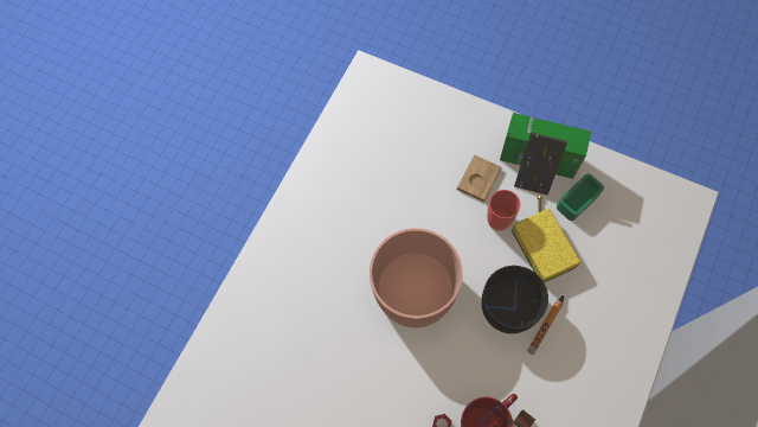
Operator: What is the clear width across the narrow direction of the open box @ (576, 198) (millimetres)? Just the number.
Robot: 29
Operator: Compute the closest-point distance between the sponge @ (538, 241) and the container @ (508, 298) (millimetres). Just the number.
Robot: 15
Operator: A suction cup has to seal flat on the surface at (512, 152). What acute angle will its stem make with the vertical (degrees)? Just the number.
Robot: 90
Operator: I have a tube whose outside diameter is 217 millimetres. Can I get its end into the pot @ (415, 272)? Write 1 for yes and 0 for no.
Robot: 0
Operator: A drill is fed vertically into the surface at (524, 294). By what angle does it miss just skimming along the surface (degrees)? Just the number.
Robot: 89
